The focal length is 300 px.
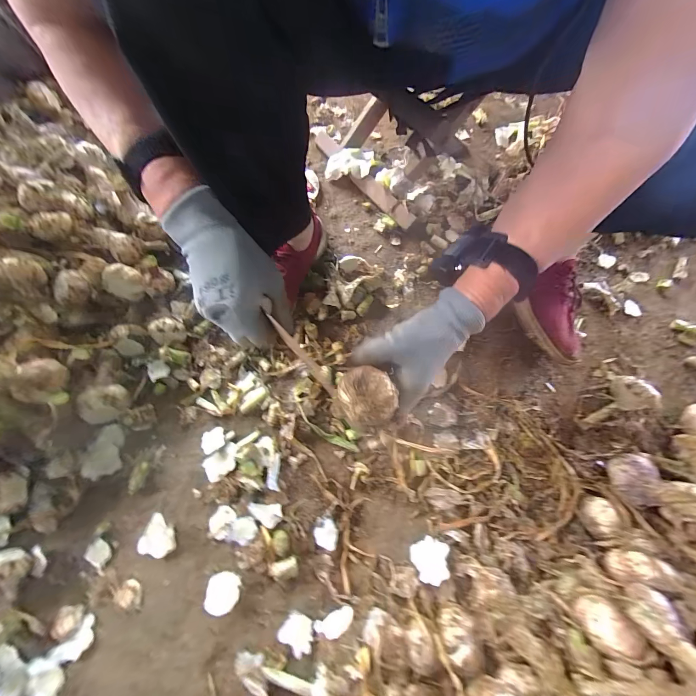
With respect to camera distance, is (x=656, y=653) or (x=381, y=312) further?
(x=381, y=312)

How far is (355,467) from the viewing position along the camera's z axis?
0.398 meters

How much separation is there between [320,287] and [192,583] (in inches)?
16.44

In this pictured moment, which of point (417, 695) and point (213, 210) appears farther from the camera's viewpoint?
point (417, 695)

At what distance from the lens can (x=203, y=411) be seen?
0.424 metres

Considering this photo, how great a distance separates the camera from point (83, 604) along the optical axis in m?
0.340

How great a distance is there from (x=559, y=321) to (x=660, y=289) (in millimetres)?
276

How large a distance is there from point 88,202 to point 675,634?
0.862 m

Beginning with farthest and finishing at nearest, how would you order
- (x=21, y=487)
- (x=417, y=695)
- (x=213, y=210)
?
1. (x=21, y=487)
2. (x=417, y=695)
3. (x=213, y=210)

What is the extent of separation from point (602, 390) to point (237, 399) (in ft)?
1.789

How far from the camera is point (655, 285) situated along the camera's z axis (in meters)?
0.535

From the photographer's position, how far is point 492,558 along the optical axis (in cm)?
37.1

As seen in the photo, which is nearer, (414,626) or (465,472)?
(414,626)

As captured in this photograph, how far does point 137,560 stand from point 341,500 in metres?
0.248

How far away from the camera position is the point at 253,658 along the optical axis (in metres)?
0.336

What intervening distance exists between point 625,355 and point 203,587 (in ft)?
2.253

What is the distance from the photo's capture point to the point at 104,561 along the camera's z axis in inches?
13.98

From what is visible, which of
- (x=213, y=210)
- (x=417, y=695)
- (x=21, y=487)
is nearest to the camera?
(x=213, y=210)

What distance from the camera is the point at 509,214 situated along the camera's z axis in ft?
0.921

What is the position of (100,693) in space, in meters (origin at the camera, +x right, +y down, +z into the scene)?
(-0.256, 0.358, 0.311)

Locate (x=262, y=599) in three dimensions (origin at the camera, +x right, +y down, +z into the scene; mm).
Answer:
(-99, 293, 350)

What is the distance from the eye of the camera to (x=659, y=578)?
296mm

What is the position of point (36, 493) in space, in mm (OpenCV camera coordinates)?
(-381, 179, 369)
